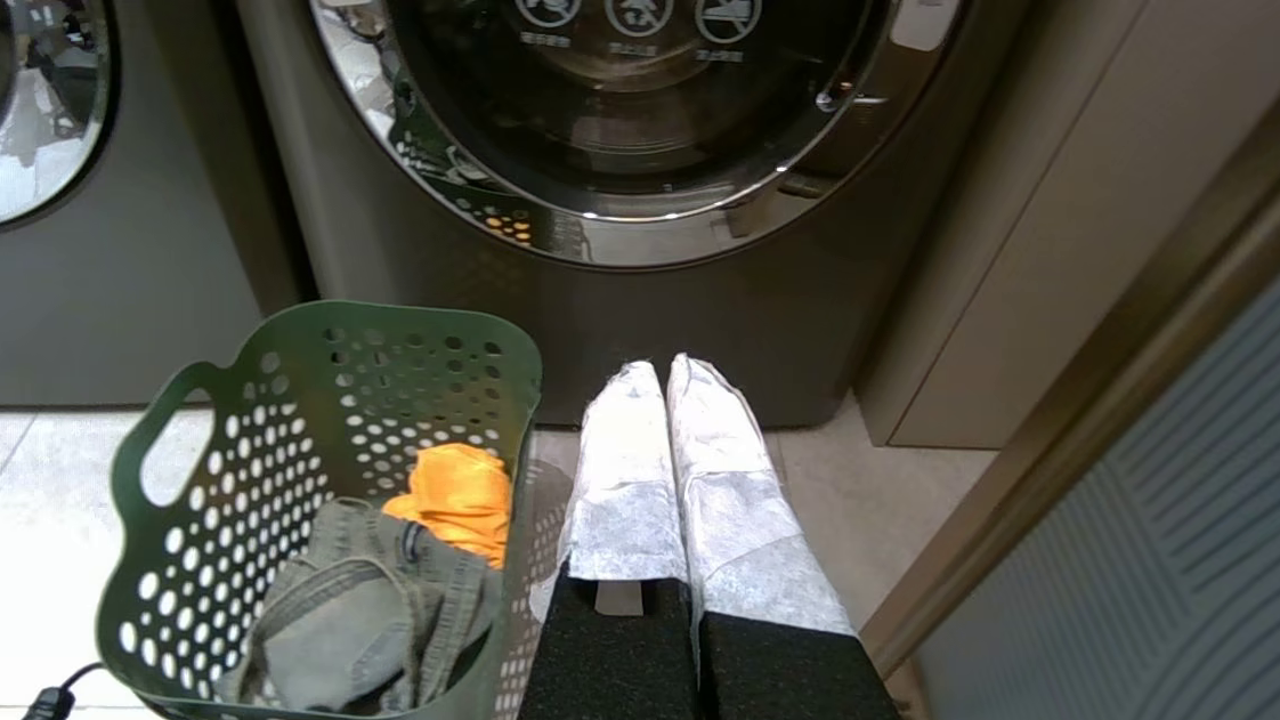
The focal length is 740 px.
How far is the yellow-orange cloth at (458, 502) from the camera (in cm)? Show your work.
Real span ≈ 10.8 cm
Endpoints: (441, 538), (485, 451)
Span in the image = √((485 − 441)² + (538 − 451)²) = 97 px
Distance from the camera = focal length × real span / span in the image = 740 × 10.8 / 97 = 82.4 cm
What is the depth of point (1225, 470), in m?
0.39
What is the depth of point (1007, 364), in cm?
90.0
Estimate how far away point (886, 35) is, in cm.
61.1
